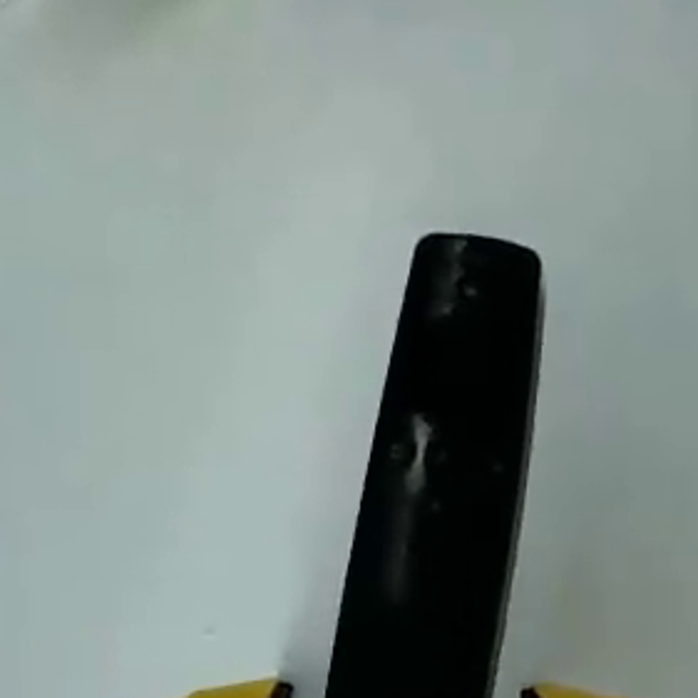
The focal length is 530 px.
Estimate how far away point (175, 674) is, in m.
0.123
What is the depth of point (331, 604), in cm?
13.0
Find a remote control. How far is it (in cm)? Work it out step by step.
Pixel: (428, 512)
Endpoints: (360, 504), (517, 533)
Size in pixels = √((517 − 360)² + (533 − 504)²) = 160 px
Actual size ≈ 3.6 cm
Distance = focal length × actual size / size in pixels = 530 × 3.6 / 160 = 11.9 cm
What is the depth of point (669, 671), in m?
0.122
